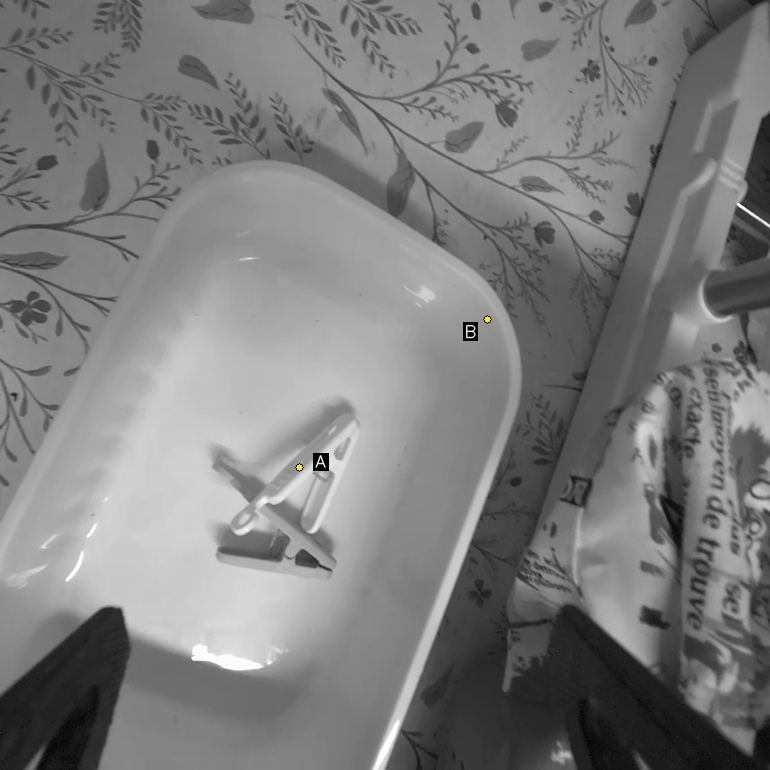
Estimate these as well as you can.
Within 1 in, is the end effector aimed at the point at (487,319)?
no

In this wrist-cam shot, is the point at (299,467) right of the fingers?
no

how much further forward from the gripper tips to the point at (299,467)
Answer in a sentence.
The point at (299,467) lies ahead of the gripper tips, along the gripper axis, by 4.3 in.

